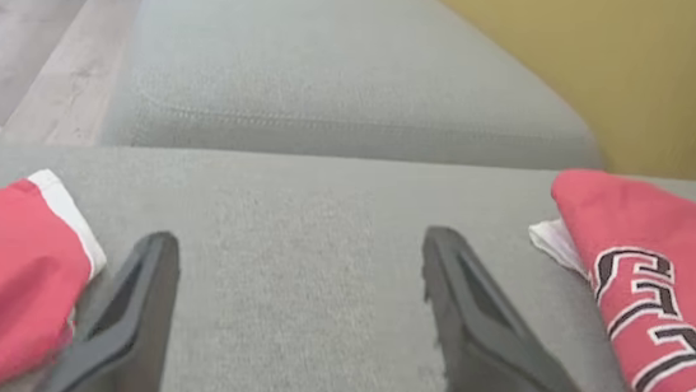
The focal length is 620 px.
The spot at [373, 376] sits 27cm from the camera.
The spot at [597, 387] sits 28cm from the camera.
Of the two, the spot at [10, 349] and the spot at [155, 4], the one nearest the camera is the spot at [10, 349].
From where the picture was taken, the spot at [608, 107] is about 79cm away.
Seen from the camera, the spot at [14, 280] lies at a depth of 24cm.
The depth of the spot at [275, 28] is 77cm.
